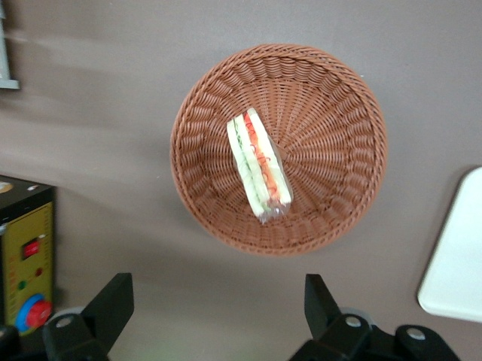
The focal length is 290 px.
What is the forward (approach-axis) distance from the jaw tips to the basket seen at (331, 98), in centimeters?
Measured along the approach axis, the fingertips are short of the basket seen at (331, 98) by 27.1 cm.
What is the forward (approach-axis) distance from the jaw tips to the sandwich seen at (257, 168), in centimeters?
Measured along the approach axis, the fingertips are short of the sandwich seen at (257, 168) by 20.5 cm.
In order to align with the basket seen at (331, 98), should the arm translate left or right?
Relative to the gripper, the basket seen at (331, 98) is on the right.
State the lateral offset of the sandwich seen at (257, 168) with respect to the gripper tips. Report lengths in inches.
Taken left-right from the claw, the sandwich seen at (257, 168) is located 1.2 in to the right.
